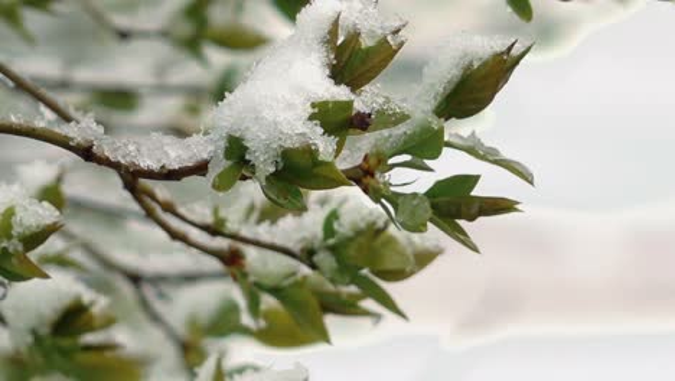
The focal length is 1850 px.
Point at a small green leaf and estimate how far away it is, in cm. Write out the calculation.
Location: (479, 85)
Edge pixels: (439, 117), (528, 48)
Size in the image = sqrt((528 - 439)**2 + (117 - 48)**2) = 113 px
Real size ~ 3.4 cm
Depth = focal length * real size / size in the image = 1850 * 3.4 / 113 = 55.7 cm
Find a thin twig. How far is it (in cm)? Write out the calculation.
Location: (211, 227)
Edge pixels: (139, 191), (297, 260)
Size in the image = sqrt((297 - 139)**2 + (260 - 191)**2) = 172 px
Real size ~ 6.2 cm
Depth = focal length * real size / size in the image = 1850 * 6.2 / 172 = 66.7 cm
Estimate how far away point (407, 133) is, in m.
0.55
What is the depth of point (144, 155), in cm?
54.9
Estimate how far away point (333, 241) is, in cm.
64.4
